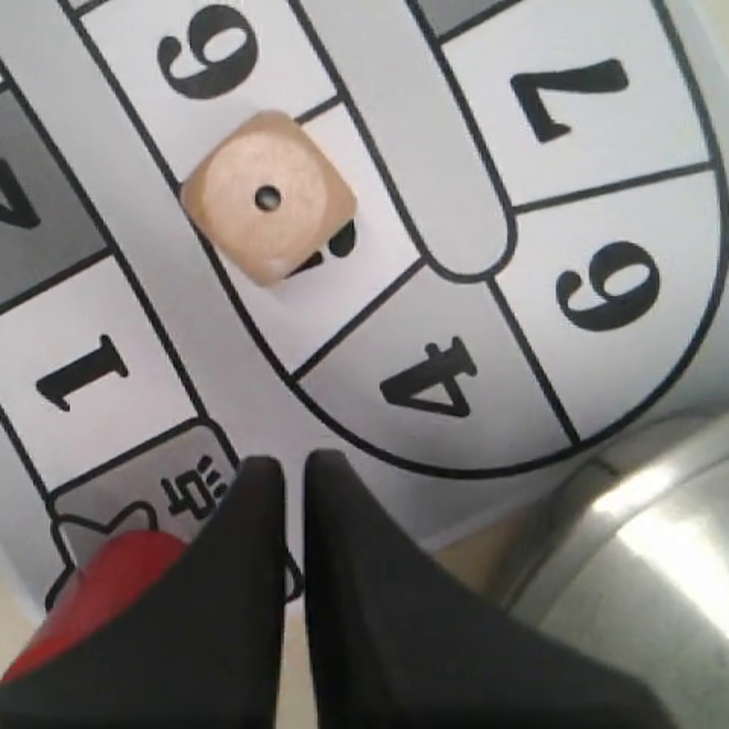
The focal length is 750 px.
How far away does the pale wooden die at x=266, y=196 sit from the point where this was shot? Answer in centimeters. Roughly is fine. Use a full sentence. The z-distance from the camera to the pale wooden die at x=266, y=196 is 15 centimeters.
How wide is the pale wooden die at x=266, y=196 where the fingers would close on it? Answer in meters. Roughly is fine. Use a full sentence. For the pale wooden die at x=266, y=196, the width is 0.03 meters.
